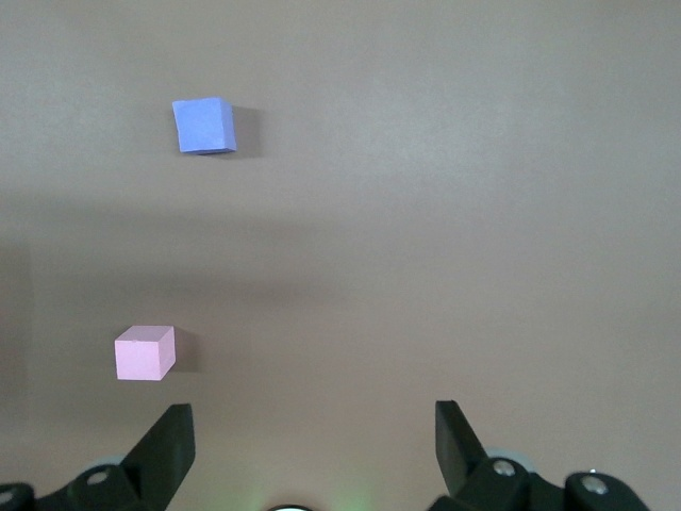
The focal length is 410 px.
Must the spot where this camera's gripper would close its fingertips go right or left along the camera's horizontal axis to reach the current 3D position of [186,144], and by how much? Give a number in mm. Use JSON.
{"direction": "left", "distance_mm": 184}

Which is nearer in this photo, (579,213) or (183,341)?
(579,213)

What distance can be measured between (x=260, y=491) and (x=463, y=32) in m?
0.764

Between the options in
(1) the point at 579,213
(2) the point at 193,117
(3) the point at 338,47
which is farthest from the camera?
(1) the point at 579,213

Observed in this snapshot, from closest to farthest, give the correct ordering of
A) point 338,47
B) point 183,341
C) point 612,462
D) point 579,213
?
point 338,47
point 579,213
point 183,341
point 612,462

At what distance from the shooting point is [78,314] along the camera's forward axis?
62.0 centimetres

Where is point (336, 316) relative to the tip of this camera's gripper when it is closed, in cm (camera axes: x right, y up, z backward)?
(0.1, -3.0, -45.8)

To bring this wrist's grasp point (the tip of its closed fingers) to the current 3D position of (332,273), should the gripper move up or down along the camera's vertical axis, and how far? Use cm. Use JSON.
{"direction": "up", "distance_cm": 3.6}

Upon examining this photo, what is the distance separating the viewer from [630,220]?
0.591 meters

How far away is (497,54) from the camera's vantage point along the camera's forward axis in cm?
54.6

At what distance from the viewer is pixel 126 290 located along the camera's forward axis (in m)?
0.613

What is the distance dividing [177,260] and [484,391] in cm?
51.3

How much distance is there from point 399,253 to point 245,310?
0.245 metres

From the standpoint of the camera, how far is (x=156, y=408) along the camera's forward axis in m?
0.652

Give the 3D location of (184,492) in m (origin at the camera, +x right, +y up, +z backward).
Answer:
(-0.265, -0.394, -0.683)

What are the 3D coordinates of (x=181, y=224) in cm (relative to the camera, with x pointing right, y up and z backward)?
(-23.4, 4.8, -59.4)

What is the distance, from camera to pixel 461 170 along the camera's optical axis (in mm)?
577

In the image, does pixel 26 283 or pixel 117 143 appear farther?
pixel 26 283

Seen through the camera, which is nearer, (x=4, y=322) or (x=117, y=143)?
(x=117, y=143)

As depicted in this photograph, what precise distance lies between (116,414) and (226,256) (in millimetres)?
322

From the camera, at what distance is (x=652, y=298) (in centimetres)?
61.5

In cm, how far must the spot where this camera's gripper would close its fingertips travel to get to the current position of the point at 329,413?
52.5

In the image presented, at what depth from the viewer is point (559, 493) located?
3.96 inches

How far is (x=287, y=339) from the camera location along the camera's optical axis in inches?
24.76

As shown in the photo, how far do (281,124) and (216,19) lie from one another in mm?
156

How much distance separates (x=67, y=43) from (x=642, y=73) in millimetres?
771

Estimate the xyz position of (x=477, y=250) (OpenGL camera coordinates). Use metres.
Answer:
(0.196, 0.010, -0.600)
